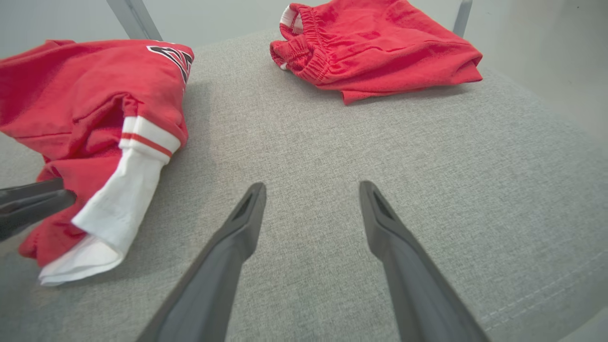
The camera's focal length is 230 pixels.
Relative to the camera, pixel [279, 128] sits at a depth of 210 millimeters.
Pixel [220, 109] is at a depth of 233 millimeters.
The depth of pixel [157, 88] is 170 millimeters.
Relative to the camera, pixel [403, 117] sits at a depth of 207 millimeters.
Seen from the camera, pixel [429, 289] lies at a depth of 61 millimeters.
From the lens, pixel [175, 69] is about 197 millimeters away.
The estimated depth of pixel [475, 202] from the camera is 159 millimeters.
